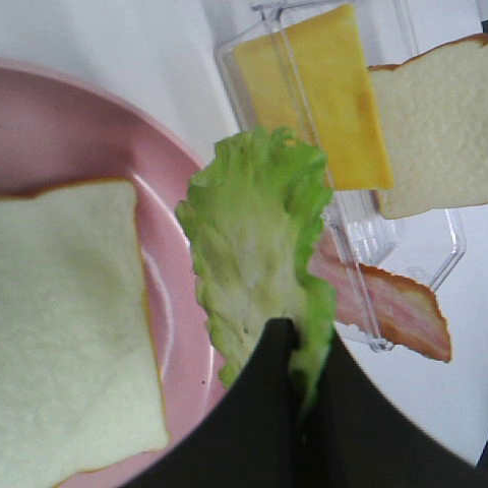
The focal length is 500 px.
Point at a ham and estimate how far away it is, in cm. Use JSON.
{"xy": [412, 320], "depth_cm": 24.5}
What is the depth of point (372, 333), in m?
0.27
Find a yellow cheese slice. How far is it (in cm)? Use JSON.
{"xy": [326, 45], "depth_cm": 21.8}
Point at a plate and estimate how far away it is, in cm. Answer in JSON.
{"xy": [48, 129], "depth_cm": 18.1}
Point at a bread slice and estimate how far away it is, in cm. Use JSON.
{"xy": [482, 114], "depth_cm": 30.0}
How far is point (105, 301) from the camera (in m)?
0.18
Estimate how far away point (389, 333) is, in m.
0.26
